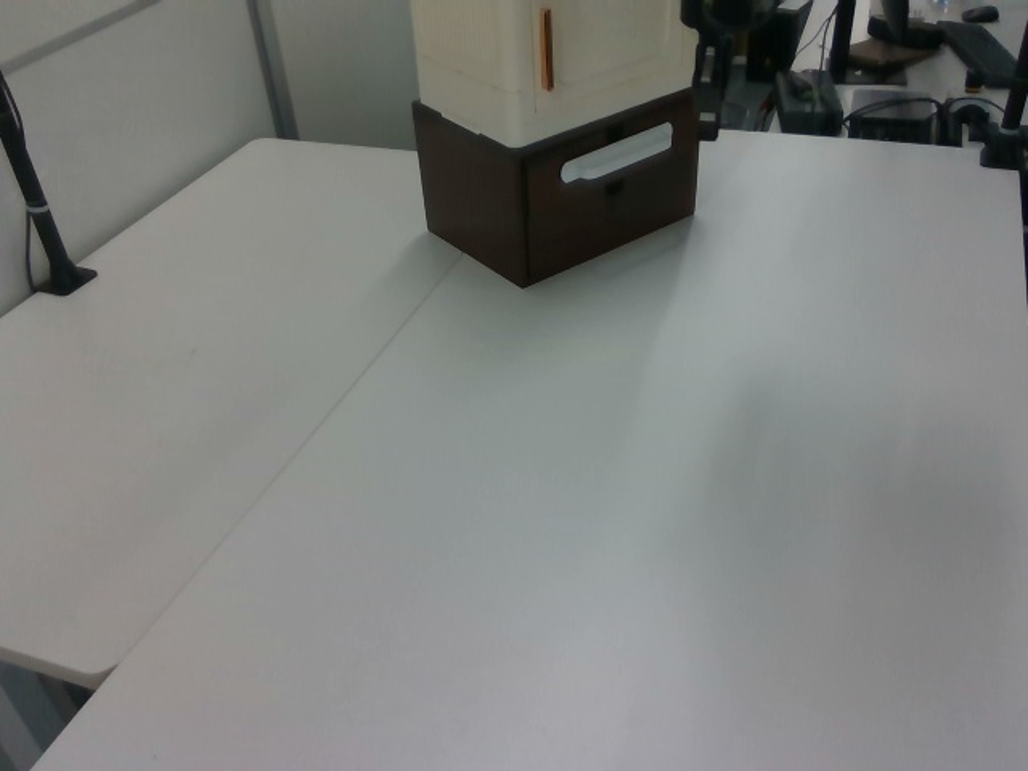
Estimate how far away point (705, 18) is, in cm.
96.4
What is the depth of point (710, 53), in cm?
98.3
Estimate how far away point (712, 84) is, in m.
0.98
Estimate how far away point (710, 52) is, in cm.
98.2
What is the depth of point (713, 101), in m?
1.01
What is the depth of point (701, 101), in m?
1.03
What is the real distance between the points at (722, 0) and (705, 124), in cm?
14.1
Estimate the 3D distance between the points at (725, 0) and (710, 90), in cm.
8.5
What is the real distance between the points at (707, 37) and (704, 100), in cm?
7.0
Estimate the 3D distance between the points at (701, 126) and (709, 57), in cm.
9.6
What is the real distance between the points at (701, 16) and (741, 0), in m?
0.04
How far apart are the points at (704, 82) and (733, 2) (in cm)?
7.8
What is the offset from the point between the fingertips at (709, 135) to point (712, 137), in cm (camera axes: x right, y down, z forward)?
0.1, 0.5, -1.3
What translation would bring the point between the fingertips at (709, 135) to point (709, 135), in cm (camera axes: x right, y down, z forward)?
-0.3, 0.4, -1.4
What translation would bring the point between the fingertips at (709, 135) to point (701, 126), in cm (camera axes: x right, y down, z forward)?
-1.1, -0.7, -1.2
